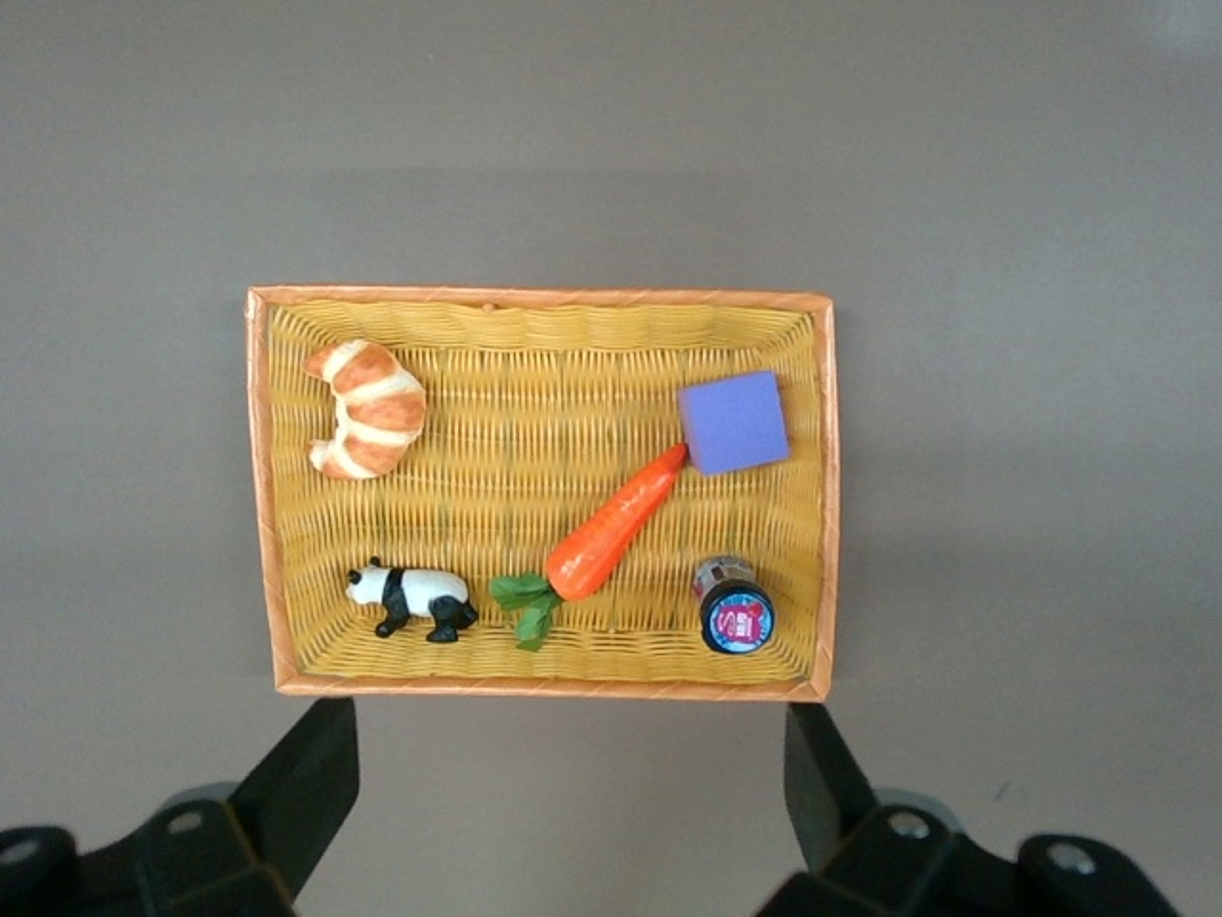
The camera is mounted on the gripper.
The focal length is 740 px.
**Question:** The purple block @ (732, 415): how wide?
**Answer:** ~6.5 cm

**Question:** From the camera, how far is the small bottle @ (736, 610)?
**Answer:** ~48.5 cm

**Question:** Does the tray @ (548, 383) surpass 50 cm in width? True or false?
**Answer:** false

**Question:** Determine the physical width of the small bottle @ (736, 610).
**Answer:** ~4.6 cm

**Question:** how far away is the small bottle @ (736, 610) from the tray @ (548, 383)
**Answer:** ~21.6 cm

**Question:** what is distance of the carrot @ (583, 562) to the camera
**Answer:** ~52.8 cm

